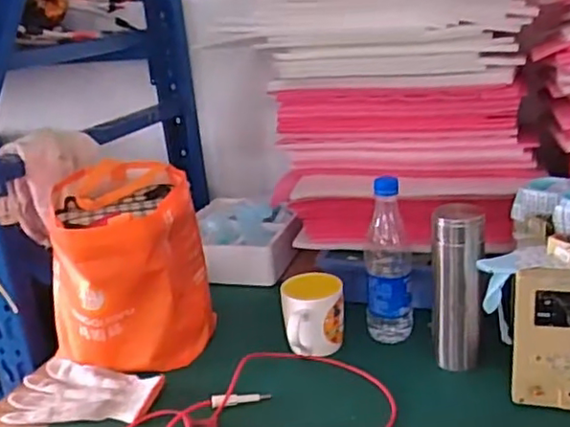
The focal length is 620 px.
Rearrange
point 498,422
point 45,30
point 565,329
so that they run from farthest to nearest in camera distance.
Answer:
point 45,30 → point 498,422 → point 565,329

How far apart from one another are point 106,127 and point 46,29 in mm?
189

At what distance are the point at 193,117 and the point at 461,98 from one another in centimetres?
62.4

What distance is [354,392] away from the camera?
0.748 metres

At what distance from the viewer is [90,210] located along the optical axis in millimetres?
826

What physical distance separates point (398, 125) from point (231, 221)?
0.361 metres

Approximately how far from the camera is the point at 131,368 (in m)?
0.826

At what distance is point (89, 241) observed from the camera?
28.68 inches

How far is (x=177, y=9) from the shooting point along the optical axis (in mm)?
1252

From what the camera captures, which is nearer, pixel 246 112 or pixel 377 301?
pixel 377 301

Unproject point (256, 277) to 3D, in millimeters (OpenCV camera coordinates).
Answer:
(-47, 104, 1012)

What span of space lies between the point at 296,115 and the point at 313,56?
10.1cm

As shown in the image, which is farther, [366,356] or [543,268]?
[366,356]

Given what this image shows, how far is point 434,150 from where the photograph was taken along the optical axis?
946mm

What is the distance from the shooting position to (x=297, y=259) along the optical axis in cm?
110.1

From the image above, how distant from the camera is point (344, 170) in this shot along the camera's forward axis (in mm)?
1015

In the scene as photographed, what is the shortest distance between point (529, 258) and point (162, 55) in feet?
2.904

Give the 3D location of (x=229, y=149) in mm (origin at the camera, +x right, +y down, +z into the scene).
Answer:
(-121, -139, 1350)

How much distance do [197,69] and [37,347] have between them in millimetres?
648

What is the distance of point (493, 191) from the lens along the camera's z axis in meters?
0.969

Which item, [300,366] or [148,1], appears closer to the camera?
[300,366]

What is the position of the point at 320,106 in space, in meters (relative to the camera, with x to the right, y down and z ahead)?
(0.057, -0.173, 1.000)

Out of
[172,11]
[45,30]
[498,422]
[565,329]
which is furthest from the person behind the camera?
[172,11]
